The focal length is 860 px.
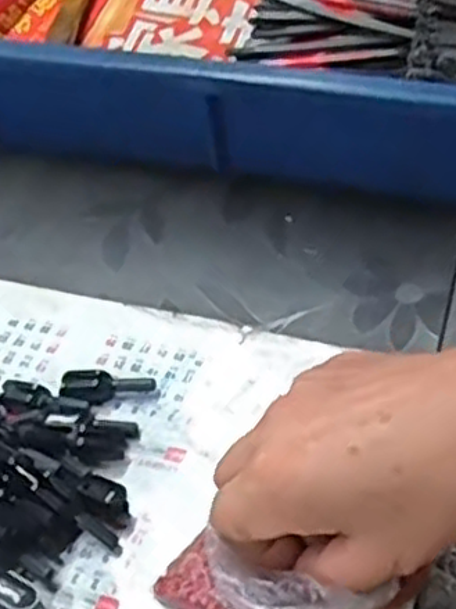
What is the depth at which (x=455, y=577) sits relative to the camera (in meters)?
0.318

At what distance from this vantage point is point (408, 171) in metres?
0.447

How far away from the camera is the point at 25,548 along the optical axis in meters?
0.338

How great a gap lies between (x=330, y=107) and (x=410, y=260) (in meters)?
0.086

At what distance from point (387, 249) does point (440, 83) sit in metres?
0.087

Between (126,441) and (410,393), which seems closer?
(410,393)

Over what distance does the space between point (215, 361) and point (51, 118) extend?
7.34 inches

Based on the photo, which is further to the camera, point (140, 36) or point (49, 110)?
point (140, 36)

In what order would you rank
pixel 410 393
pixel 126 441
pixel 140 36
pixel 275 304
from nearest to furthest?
pixel 410 393
pixel 126 441
pixel 275 304
pixel 140 36

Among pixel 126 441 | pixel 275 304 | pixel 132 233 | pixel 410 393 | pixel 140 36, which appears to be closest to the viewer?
pixel 410 393

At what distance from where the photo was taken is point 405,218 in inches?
17.94

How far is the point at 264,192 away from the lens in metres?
0.481

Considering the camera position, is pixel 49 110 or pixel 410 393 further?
pixel 49 110

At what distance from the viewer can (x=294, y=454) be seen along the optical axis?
0.876ft

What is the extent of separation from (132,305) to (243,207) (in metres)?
0.090

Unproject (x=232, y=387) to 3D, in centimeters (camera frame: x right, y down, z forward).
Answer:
(0.2, 3.8, 39.4)

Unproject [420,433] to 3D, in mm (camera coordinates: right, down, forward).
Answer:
(58, 38, 252)

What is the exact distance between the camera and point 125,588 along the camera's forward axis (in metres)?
0.333

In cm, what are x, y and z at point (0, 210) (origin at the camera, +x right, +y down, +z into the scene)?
(-13.0, -5.4, 50.9)

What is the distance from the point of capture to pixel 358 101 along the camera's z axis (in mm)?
410

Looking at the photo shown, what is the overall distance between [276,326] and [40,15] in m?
0.337

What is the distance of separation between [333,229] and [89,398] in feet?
0.524

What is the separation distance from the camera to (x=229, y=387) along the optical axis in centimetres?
39.4
